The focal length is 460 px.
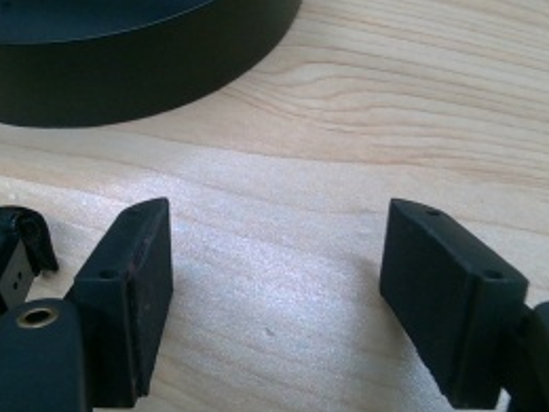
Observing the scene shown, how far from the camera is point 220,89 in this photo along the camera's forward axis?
140 mm

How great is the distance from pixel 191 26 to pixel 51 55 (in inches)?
1.34

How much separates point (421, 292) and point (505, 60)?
108 mm

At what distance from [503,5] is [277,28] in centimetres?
8.4

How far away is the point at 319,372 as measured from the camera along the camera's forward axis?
0.100 metres

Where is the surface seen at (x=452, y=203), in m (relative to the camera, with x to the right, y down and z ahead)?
(0.047, 0.000, 0.125)

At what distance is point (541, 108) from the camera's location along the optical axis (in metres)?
0.145

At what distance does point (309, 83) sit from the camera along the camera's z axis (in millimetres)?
144

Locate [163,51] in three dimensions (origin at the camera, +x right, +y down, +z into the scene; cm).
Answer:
(-2.8, -3.9, 11.5)

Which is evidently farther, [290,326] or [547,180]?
[547,180]

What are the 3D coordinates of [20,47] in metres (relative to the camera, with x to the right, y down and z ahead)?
(-0.059, -0.037, 0.103)

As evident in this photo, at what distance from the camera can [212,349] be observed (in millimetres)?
100

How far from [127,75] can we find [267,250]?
0.058m

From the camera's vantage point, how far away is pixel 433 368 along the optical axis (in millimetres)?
77

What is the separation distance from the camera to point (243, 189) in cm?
12.2

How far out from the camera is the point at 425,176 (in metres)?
0.129

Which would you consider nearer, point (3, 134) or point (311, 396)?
point (311, 396)

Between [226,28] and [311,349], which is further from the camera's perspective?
[226,28]

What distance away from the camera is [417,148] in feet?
0.437

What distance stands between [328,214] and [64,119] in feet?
0.254

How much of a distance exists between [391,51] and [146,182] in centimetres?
9.0
